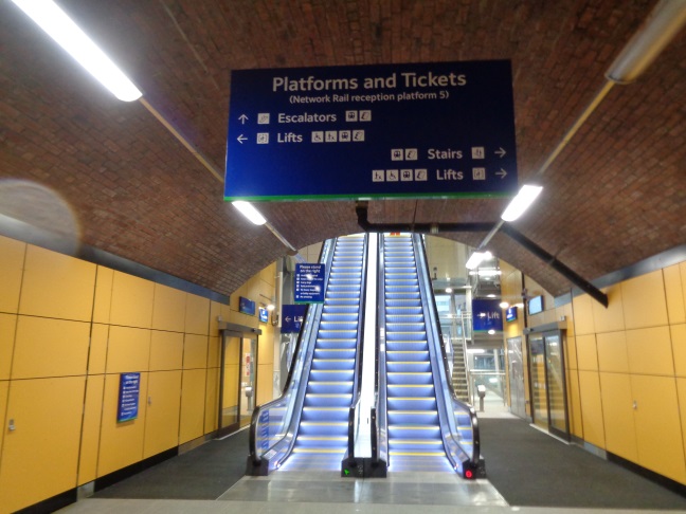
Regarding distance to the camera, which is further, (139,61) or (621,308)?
(621,308)

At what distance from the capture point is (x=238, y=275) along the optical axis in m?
10.8

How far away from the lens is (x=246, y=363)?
12227mm

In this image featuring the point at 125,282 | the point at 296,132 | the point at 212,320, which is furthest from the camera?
the point at 212,320

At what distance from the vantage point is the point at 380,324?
1088 centimetres

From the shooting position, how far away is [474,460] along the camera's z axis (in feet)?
22.1

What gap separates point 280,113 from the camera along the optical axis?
3906 millimetres

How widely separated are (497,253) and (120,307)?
24.7 feet

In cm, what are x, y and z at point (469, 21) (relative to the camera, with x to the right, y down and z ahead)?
(97, -180, 382)

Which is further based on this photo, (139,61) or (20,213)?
(20,213)

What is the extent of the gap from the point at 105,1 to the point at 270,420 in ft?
20.1

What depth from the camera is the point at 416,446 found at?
26.3 feet

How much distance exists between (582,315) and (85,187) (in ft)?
27.2

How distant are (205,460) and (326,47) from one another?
6728mm

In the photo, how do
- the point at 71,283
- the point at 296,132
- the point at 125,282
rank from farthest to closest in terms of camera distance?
the point at 125,282 → the point at 71,283 → the point at 296,132

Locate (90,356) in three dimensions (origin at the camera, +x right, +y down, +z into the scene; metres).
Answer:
(-3.16, 1.25, 6.26)

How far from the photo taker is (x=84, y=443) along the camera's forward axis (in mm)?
6066

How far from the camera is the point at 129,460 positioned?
7.03 m

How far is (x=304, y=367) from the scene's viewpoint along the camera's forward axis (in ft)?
32.7

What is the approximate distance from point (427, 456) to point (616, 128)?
17.8ft

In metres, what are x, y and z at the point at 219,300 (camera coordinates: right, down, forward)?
(-2.64, 0.94, 10.71)

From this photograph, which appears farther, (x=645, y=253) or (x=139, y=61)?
(x=645, y=253)

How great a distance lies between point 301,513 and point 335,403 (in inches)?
153
